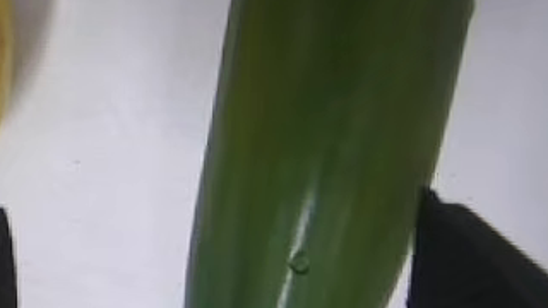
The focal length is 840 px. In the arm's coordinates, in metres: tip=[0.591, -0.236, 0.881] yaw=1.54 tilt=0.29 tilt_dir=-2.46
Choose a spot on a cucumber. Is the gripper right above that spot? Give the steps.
Cucumber: pixel (346, 67)
Going straight down, the gripper lands at: (253, 167)
Gap right in the picture ~ 0.018 m
Gap up in the picture ~ 0.021 m
Picture right, in the arm's axes = (cos(yaw), sin(yaw)) = (cos(1.54), sin(1.54)) = (0.031, 1.000)
Picture up, in the arm's axes = (-sin(yaw), cos(yaw)) = (-1.000, 0.031)
Move = gap right * picture right + gap up * picture up = 0.018 * (0.031, 1.000) + 0.021 * (-1.000, 0.031) = (-0.020, 0.019) m
New position = tip + move = (0.591, -0.236) + (-0.020, 0.019) = (0.571, -0.217) m
Length of the move = sqrt((-0.020)**2 + 0.019**2) = 0.028 m
Lined up (within 0.02 m)? 0.028 >= 0.02, so no
